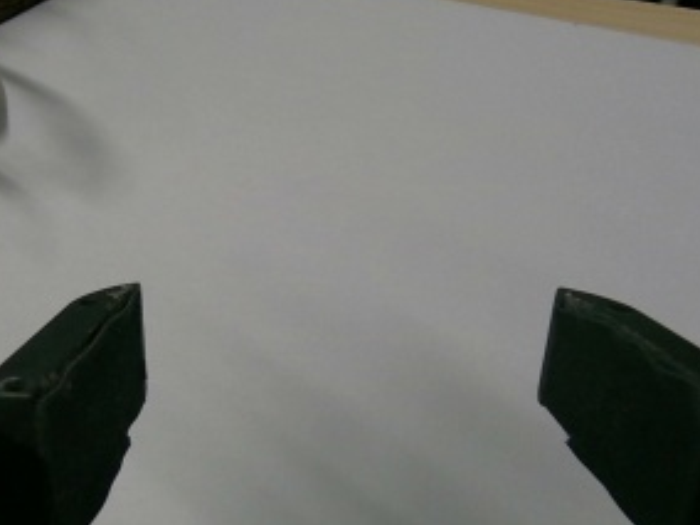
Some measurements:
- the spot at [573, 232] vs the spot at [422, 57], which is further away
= spot at [422, 57]
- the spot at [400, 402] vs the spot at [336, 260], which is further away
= spot at [336, 260]
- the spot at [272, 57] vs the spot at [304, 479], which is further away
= spot at [272, 57]
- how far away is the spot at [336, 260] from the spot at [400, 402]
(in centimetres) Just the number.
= 7.4
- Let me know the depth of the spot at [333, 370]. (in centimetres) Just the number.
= 21.1
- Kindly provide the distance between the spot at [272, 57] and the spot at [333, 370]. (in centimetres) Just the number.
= 24.2
